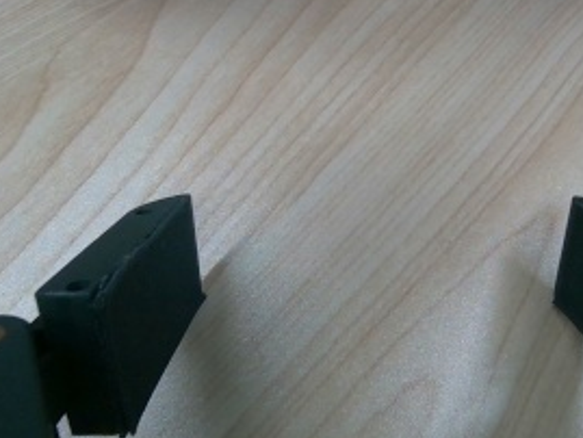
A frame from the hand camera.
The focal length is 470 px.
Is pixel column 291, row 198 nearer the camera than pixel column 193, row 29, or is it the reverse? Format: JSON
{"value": "pixel column 291, row 198"}
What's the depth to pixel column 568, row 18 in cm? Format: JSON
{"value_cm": 13.3}
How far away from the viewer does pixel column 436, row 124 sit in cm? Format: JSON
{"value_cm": 12.0}
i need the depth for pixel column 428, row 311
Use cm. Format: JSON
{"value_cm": 9.9}
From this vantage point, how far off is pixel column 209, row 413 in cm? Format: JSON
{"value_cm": 9.5}
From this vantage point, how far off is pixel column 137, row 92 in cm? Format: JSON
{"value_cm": 13.3}
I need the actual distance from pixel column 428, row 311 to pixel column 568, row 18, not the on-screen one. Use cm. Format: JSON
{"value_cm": 10.3}
